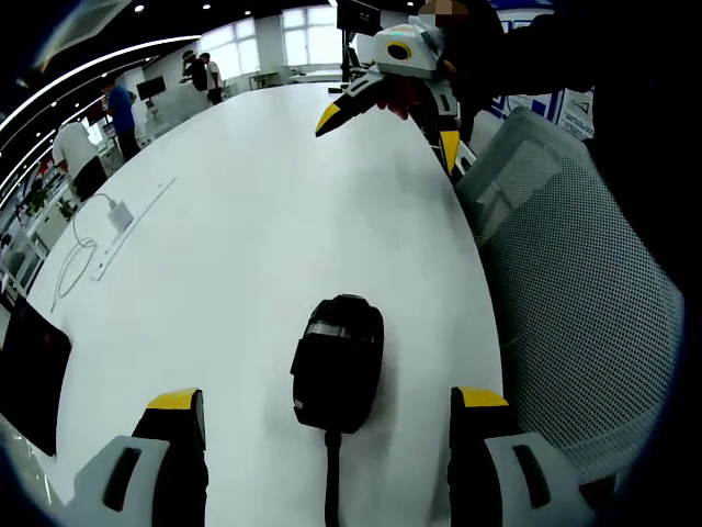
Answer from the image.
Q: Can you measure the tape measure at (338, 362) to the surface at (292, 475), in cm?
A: around 12.3 centimeters
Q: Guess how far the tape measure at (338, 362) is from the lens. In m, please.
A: around 0.106 meters
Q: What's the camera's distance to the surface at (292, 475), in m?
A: around 0.132 meters
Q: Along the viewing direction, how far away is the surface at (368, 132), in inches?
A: around 19.8 inches
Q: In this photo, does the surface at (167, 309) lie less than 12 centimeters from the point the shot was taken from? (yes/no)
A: no
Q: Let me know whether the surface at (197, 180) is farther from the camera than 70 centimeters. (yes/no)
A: no
